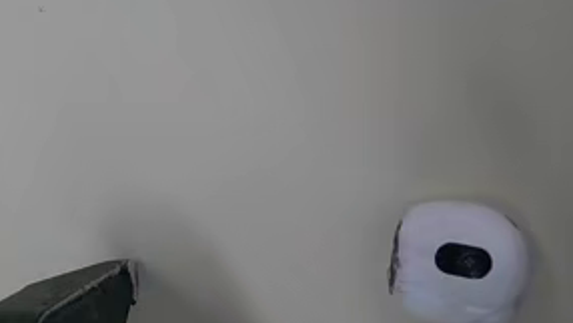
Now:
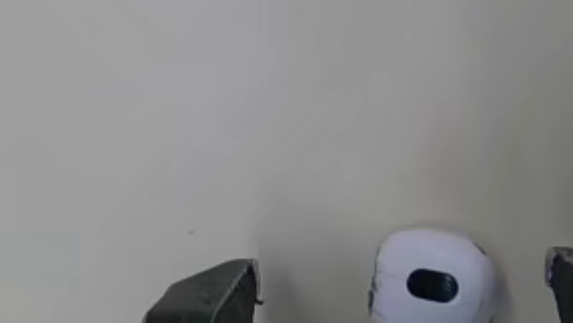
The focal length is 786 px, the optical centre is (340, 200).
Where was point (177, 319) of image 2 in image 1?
on the gripper
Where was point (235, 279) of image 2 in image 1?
on the gripper
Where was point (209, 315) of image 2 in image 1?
on the gripper
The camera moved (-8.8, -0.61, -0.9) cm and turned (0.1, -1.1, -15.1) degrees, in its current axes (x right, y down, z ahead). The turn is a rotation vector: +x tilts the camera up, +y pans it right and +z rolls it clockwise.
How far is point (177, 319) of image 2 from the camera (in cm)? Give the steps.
Match in image 1: it moves with the camera, so can't triangulate
Estimated depth ≈ 7.7 cm
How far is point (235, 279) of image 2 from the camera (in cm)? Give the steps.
Match in image 1: it moves with the camera, so can't triangulate
Estimated depth ≈ 8.7 cm
